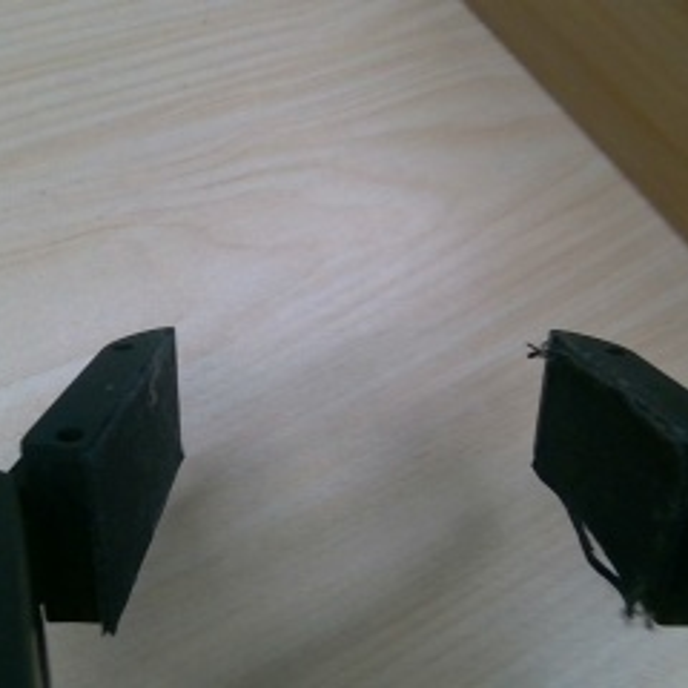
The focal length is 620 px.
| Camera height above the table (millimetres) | 112 |
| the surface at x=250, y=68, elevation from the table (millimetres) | 0 |
